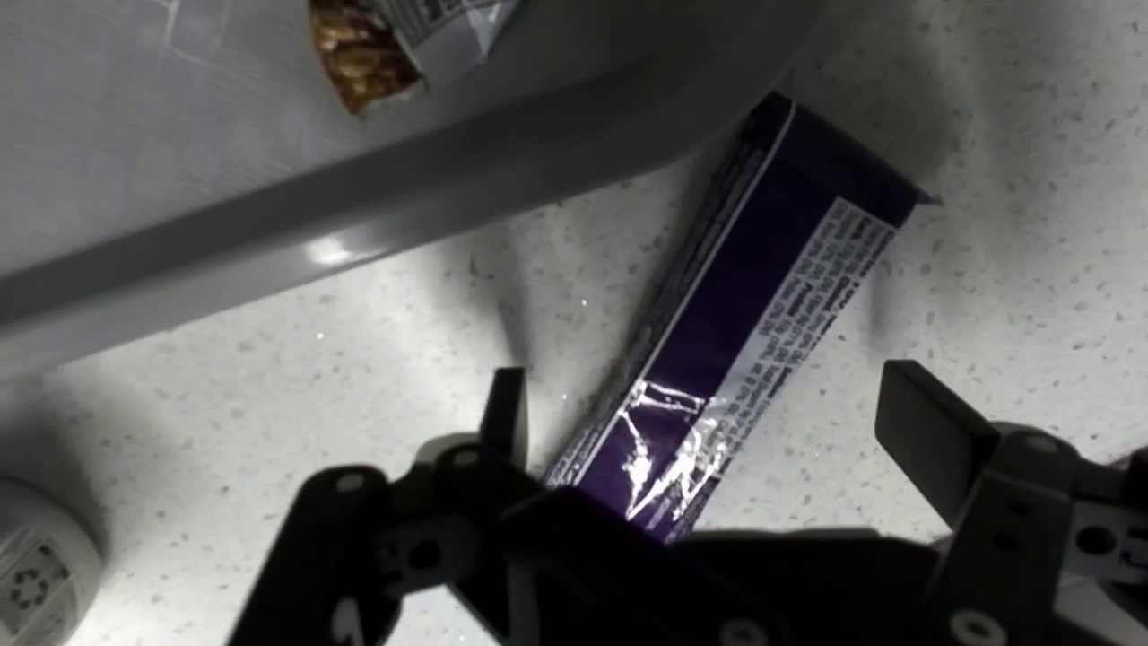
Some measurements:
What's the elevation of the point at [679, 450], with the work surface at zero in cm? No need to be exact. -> 2 centimetres
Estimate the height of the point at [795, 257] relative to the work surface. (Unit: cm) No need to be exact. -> 2 centimetres
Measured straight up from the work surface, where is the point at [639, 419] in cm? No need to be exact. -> 2 centimetres
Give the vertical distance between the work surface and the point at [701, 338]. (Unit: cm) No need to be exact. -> 2 centimetres
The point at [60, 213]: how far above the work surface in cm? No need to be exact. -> 0 centimetres
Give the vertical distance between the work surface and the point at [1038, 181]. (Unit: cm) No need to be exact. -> 0 centimetres
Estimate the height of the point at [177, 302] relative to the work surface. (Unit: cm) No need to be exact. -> 2 centimetres
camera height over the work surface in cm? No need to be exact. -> 15 centimetres
